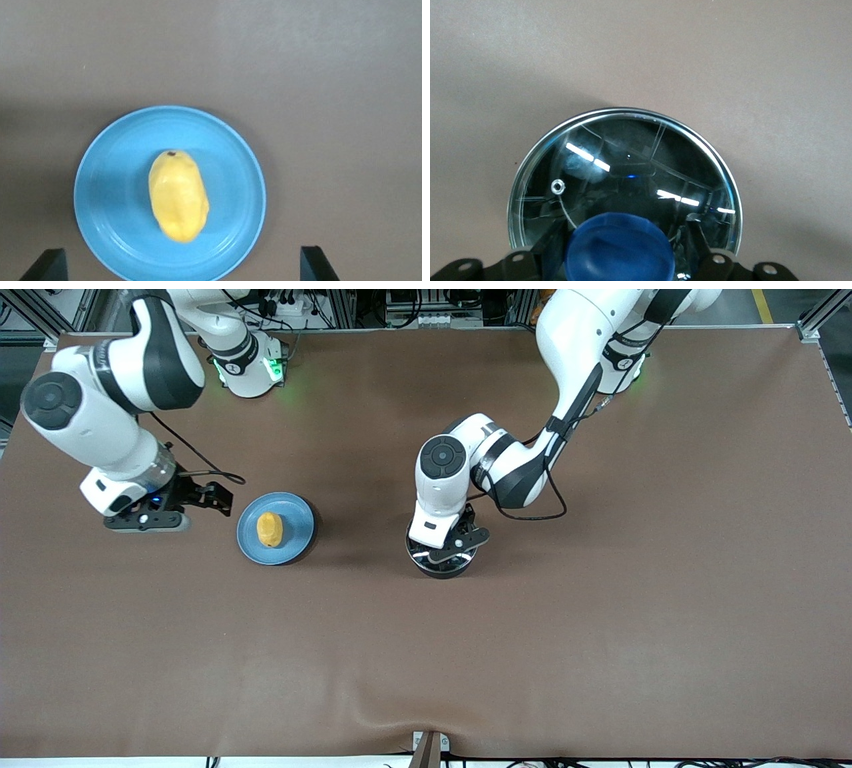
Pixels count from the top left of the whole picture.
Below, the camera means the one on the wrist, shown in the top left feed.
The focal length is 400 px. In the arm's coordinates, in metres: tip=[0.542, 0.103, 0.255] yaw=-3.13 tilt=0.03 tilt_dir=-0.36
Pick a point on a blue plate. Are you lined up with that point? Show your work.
Blue plate: at (112, 202)
Going straight down, the gripper lands at: (205, 144)
Offset right in the image ≈ -0.101 m
Offset up in the image ≈ -0.064 m
Image right, in the arm's axes = (cos(yaw), sin(yaw)) = (cos(-3.13), sin(-3.13)) = (-1.000, -0.012)
Image up, in the arm's axes = (-sin(yaw), cos(yaw)) = (0.012, -1.000)
Move = offset right × image right + offset up × image up = -0.101 × (-1.000, -0.012) + (-0.064) × (0.012, -1.000) = (0.100, 0.065) m
New position = tip + move = (0.542, 0.103) + (0.100, 0.065) = (0.642, 0.168) m
Distance to move = √(0.100² + 0.065²) = 0.119 m
Lined up (within 0.02 m)? 0.119 ≥ 0.02, so no
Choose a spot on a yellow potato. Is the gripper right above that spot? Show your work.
Yellow potato: at (179, 196)
Going straight down, the gripper lands at: (205, 144)
Offset right in the image ≈ -0.023 m
Offset up in the image ≈ -0.039 m
Image right, in the arm's axes = (cos(yaw), sin(yaw)) = (cos(-3.13), sin(-3.13)) = (-1.000, -0.012)
Image up, in the arm's axes = (-sin(yaw), cos(yaw)) = (0.012, -1.000)
Move = offset right × image right + offset up × image up = -0.023 × (-1.000, -0.012) + (-0.039) × (0.012, -1.000) = (0.023, 0.039) m
New position = tip + move = (0.542, 0.103) + (0.023, 0.039) = (0.565, 0.142) m
Distance to move = √(0.023² + 0.039²) = 0.045 m
Lined up (within 0.02 m)? 0.045 ≥ 0.02, so no
